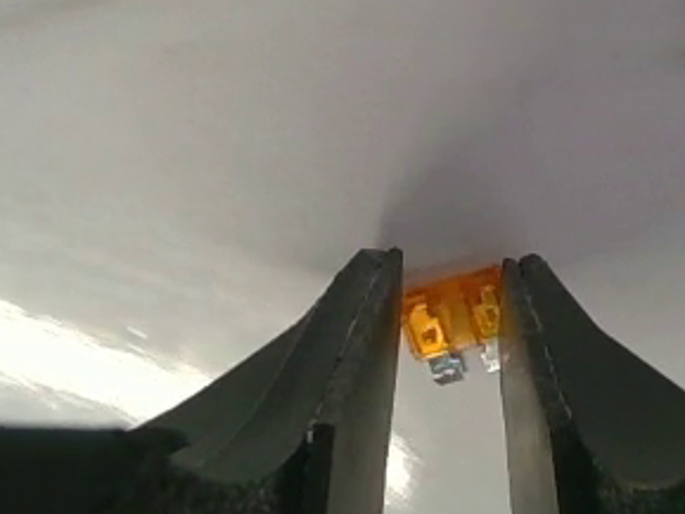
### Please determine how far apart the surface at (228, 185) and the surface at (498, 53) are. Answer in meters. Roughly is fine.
0.05 m.

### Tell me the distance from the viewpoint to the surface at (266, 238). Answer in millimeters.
151 mm.

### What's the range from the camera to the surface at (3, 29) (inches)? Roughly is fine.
5 in.

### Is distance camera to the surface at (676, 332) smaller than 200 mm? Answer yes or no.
Yes.

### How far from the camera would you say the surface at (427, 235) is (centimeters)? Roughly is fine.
15 cm.

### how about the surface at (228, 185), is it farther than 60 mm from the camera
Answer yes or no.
Yes.

